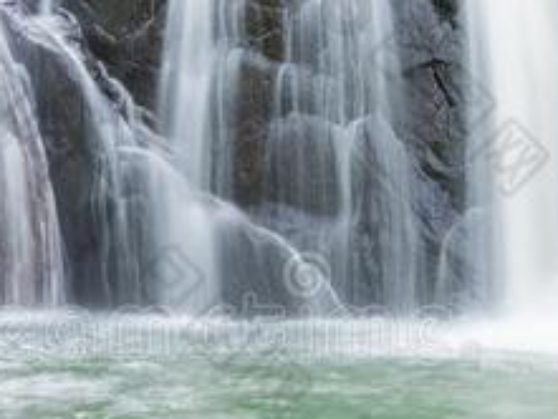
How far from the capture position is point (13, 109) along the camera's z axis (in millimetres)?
10813

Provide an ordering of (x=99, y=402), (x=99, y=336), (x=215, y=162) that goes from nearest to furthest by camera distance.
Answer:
(x=99, y=402)
(x=99, y=336)
(x=215, y=162)

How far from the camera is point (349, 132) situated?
11.3 m

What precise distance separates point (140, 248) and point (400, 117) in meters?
2.73

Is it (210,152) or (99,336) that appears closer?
(99,336)

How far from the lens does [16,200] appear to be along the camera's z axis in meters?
10.5

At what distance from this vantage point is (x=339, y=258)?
11.0 meters

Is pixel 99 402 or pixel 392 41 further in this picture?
pixel 392 41

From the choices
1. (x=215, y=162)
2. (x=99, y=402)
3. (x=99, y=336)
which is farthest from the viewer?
(x=215, y=162)

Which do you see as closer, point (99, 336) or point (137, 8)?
point (99, 336)

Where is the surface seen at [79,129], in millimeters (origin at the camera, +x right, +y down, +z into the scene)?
(-1815, -722, 10945)

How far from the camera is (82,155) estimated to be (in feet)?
35.7

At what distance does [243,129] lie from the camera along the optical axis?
11250mm

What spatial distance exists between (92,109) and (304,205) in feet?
6.96

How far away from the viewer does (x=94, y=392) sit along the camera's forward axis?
7128 mm

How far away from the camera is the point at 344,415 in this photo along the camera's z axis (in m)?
6.60

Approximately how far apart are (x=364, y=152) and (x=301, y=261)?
1.18m

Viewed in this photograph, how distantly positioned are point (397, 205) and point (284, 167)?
1090 millimetres

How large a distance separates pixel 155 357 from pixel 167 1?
14.4ft

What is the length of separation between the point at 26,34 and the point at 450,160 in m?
4.10

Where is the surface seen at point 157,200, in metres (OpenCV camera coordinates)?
(-1.09, -0.08, 10.86)

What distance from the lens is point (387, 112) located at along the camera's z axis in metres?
11.4

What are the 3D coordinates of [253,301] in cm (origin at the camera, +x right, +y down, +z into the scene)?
(-23, 82, 1069)
